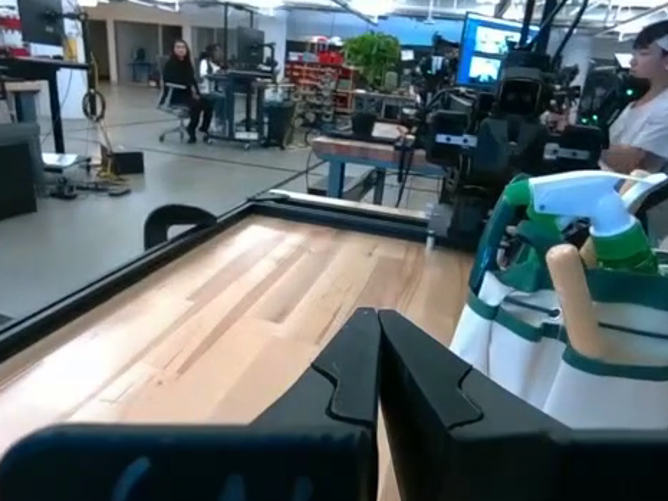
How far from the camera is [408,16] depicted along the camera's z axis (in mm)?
3742

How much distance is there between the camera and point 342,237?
2.462 feet

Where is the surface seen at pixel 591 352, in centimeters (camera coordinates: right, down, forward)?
(15.6, 6.2, 28.0)

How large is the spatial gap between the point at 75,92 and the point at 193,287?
14.479 ft

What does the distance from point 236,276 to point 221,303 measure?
0.07m

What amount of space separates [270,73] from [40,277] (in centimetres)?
283.3

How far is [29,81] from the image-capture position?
11.136 ft

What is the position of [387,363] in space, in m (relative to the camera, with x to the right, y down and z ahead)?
(0.010, 0.021, 0.087)

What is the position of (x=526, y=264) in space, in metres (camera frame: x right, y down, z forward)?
(0.132, 0.010, 0.317)

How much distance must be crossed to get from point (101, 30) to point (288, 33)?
5.820 ft

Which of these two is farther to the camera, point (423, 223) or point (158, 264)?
point (423, 223)

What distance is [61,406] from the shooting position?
1.127 ft

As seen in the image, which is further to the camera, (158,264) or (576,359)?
(158,264)

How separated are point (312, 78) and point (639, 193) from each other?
4334mm

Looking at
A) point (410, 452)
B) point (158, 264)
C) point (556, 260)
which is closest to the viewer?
point (410, 452)

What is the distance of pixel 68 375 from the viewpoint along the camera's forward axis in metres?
0.38

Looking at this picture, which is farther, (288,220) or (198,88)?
(198,88)

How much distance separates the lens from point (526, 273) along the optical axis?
318 millimetres

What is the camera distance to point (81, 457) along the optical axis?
0.04 meters

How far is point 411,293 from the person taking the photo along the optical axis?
572 mm

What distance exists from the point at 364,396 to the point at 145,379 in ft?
1.19

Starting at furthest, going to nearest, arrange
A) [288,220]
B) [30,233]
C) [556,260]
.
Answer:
[30,233], [288,220], [556,260]

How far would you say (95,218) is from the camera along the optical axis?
3.34m
